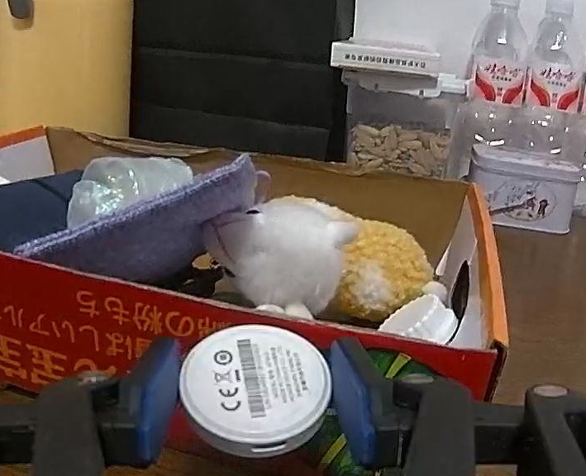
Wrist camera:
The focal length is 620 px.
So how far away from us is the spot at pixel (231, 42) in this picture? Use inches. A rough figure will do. approx. 24 in
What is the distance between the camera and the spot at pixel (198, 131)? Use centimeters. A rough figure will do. approx. 63 cm
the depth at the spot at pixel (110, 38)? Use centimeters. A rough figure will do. approx. 52 cm
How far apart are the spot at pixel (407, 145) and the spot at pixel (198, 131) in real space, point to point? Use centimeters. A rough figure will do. approx. 22 cm
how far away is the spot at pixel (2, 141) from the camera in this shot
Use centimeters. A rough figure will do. approx. 40 cm
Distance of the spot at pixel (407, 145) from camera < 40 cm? no
